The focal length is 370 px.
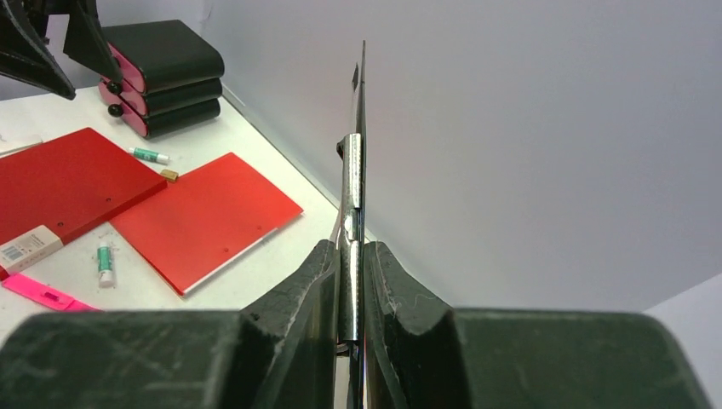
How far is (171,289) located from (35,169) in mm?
356

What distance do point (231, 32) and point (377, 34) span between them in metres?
0.49

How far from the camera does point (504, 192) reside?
2.150ft

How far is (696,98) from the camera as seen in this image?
1.481ft

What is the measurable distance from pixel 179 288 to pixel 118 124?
46.2cm

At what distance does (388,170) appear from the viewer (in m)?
0.81

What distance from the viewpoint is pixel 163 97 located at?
0.80 meters

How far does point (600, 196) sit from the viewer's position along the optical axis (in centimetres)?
55.8

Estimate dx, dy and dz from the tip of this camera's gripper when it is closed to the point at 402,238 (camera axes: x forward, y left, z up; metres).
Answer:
(0.715, -0.105, -0.061)

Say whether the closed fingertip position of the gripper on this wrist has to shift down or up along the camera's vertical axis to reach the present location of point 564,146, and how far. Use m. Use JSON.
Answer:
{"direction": "up", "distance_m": 0.106}

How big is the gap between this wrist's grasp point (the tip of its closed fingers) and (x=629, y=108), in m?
0.53

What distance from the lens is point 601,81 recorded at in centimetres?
50.4

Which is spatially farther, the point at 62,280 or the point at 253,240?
the point at 253,240

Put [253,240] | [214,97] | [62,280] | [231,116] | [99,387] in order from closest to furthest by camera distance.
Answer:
1. [99,387]
2. [62,280]
3. [253,240]
4. [214,97]
5. [231,116]

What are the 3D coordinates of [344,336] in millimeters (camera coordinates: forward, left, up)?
(124, 5, -45)

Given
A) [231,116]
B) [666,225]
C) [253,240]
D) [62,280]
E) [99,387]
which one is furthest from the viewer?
[231,116]

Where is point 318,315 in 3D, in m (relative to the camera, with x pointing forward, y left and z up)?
(0.080, 0.009, -0.024)

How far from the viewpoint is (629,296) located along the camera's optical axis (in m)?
0.59

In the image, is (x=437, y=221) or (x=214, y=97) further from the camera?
(x=214, y=97)

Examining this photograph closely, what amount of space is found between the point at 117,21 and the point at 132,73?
0.25 meters

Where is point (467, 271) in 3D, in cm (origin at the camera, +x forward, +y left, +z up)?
(78.1, -22.9, -14.2)

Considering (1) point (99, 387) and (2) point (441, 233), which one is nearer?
(1) point (99, 387)

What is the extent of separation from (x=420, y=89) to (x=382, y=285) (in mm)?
644

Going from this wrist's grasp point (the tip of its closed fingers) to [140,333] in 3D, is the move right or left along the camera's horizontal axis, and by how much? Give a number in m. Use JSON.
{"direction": "left", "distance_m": 0.016}

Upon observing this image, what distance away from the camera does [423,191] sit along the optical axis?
2.533 feet

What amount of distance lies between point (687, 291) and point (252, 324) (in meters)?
0.70

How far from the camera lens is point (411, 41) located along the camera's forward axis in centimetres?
65.9
